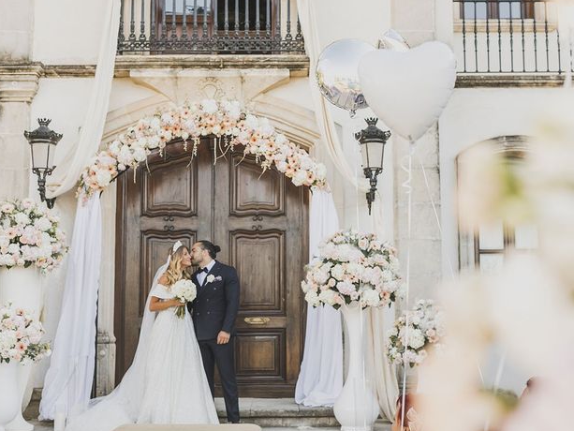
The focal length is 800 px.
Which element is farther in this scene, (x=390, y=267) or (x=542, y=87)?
(x=542, y=87)

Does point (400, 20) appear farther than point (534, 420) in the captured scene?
Yes

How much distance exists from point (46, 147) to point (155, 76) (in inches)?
56.2

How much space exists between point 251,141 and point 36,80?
2436mm

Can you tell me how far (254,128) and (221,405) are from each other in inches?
111

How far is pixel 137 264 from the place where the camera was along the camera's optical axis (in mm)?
8825

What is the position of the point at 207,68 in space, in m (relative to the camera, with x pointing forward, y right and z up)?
(8.52, -0.84, 1.55)

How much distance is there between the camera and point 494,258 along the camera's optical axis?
8.64 m

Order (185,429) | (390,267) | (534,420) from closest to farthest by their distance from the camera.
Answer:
(534,420), (185,429), (390,267)

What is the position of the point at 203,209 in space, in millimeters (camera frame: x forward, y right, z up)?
(8925, -925, 68)

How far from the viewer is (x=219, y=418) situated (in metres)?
7.93

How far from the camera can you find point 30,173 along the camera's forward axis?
839cm

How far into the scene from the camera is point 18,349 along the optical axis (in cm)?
679

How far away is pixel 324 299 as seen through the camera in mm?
6905

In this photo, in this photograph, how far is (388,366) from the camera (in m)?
7.71

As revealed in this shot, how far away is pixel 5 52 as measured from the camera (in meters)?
8.60

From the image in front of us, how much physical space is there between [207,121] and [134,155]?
79 centimetres

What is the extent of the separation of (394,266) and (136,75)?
3.48 m

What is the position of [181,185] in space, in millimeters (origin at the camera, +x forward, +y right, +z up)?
(8941, -1176, 338)

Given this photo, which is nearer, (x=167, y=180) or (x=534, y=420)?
(x=534, y=420)

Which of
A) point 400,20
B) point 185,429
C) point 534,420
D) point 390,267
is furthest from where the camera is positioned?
point 400,20

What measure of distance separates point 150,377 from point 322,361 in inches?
66.6

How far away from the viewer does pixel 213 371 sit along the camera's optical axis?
26.3 ft
